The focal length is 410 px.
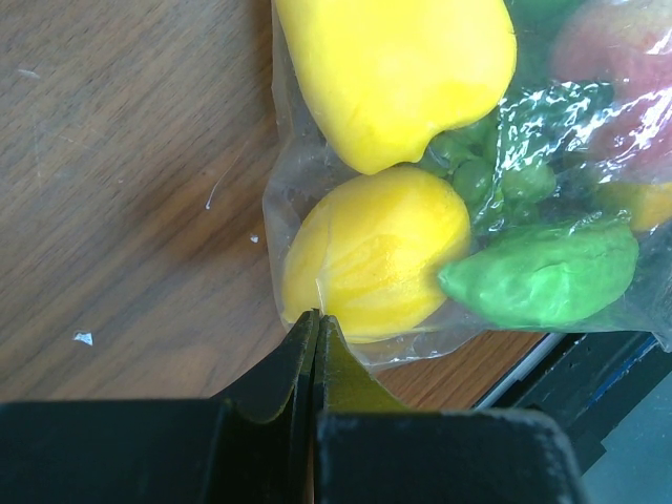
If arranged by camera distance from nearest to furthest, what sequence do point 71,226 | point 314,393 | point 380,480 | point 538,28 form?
point 380,480, point 314,393, point 538,28, point 71,226

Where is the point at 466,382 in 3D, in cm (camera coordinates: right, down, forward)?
(8.3, 8.6, 27.4)

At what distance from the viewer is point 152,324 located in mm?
191

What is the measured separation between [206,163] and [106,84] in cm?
4.6

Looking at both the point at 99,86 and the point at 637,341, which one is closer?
the point at 99,86

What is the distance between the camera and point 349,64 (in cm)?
12.7

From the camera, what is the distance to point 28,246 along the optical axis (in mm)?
164

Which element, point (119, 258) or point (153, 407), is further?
point (119, 258)

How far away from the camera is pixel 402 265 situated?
15.0 centimetres

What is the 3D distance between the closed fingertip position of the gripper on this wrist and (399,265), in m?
0.036

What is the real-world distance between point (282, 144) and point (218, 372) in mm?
119

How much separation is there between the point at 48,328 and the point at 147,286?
44 mm

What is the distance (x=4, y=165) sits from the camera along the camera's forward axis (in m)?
0.152

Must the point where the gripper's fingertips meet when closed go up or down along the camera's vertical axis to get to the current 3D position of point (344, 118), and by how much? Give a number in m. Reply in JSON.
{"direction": "up", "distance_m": 0.070}

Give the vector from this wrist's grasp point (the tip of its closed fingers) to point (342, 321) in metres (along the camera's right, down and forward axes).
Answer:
(0.008, 0.001, 0.006)

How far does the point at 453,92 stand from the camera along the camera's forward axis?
13.2cm

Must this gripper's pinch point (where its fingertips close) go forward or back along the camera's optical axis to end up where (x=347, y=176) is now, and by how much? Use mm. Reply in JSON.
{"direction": "forward", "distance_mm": 24}

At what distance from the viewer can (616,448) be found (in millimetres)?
355

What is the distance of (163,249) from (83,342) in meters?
0.057

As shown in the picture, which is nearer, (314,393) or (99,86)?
(314,393)

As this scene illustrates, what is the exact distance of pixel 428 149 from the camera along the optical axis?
15.7 cm

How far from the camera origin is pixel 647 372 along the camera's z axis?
1.084ft

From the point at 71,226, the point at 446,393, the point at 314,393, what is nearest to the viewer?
the point at 314,393

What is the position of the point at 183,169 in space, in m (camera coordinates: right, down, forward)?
(-0.068, -0.036, 0.173)

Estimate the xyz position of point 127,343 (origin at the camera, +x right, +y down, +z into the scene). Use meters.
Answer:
(-0.101, 0.041, 0.190)

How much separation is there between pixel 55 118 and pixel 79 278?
0.215ft

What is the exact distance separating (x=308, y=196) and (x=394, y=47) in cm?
7.5
